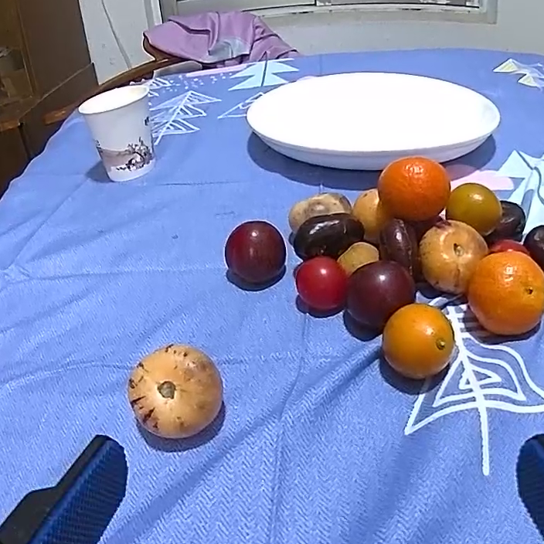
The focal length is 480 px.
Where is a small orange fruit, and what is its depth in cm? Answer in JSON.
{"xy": [419, 341], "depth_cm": 22.8}
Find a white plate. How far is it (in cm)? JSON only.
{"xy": [364, 118], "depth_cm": 50.1}
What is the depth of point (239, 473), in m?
0.207
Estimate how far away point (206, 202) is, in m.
0.395
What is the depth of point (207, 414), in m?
0.219
